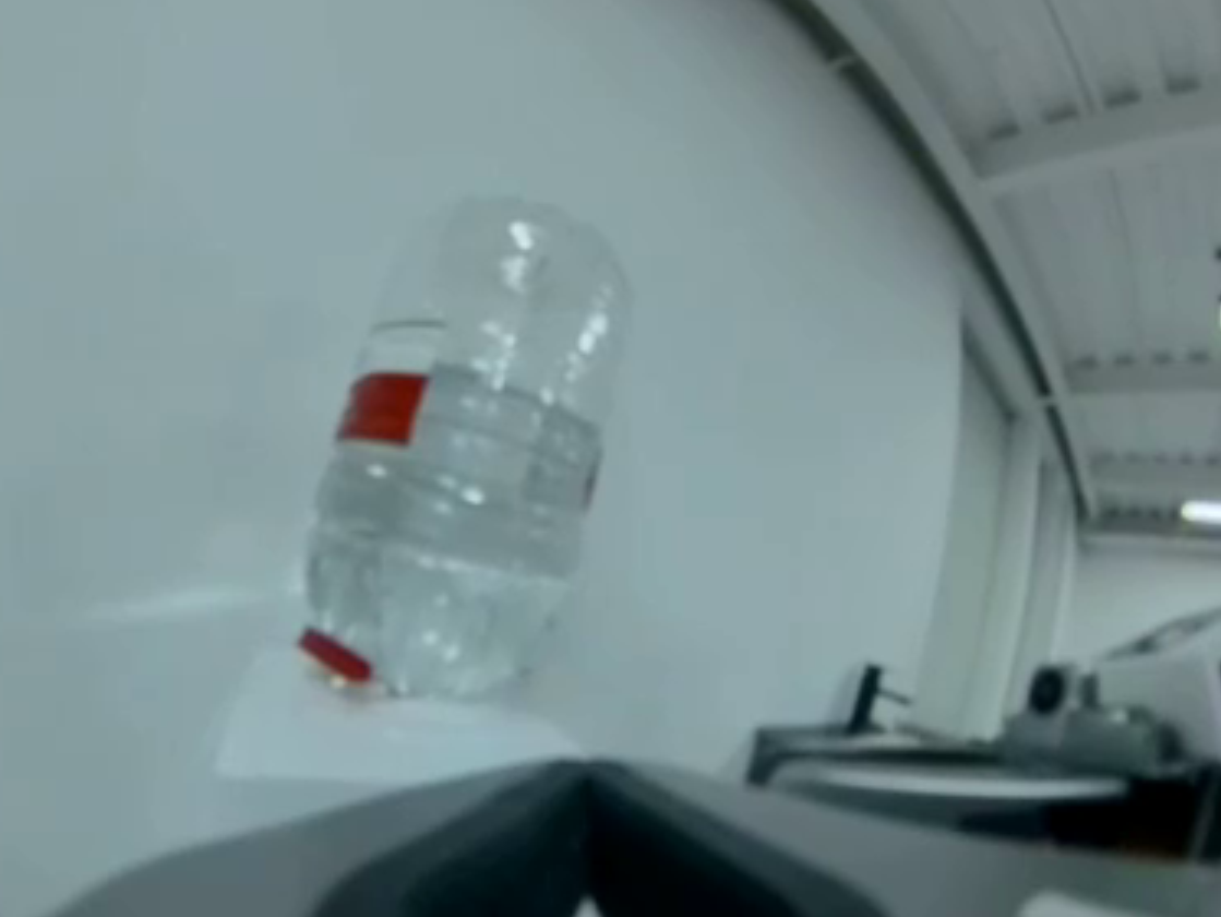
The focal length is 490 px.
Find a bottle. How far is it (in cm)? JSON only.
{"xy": [466, 450], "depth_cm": 35.1}
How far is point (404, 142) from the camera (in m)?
0.581
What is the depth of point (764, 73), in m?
1.040
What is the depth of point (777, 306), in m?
1.018
